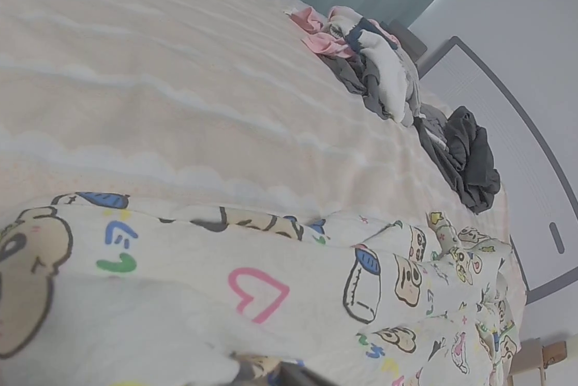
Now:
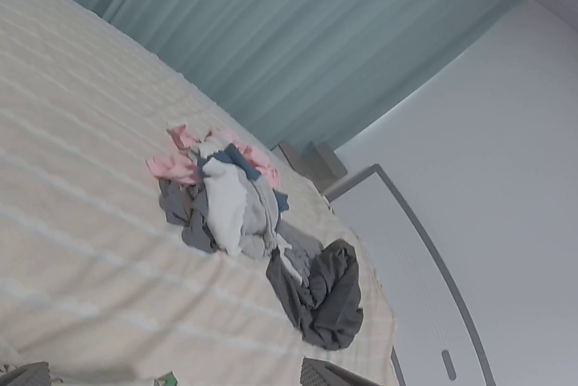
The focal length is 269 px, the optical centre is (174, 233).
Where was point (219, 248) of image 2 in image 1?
[388, 114]
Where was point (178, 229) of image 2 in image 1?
[360, 98]
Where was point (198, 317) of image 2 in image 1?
[411, 170]
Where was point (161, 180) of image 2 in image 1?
[322, 57]
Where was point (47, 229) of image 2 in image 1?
[298, 93]
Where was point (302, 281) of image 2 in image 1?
[445, 146]
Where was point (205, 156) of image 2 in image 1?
[347, 31]
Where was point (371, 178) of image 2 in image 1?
[453, 51]
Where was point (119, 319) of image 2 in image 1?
[382, 168]
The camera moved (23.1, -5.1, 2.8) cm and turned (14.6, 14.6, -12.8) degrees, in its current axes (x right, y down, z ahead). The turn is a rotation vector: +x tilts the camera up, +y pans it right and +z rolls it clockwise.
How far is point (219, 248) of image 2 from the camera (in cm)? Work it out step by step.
Match in image 1: (388, 114)
Lens distortion: too large to triangulate
Depth by eye ≈ 50.0 cm
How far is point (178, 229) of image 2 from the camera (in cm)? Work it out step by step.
Match in image 1: (360, 98)
Lens distortion: too large to triangulate
Depth by eye ≈ 45.4 cm
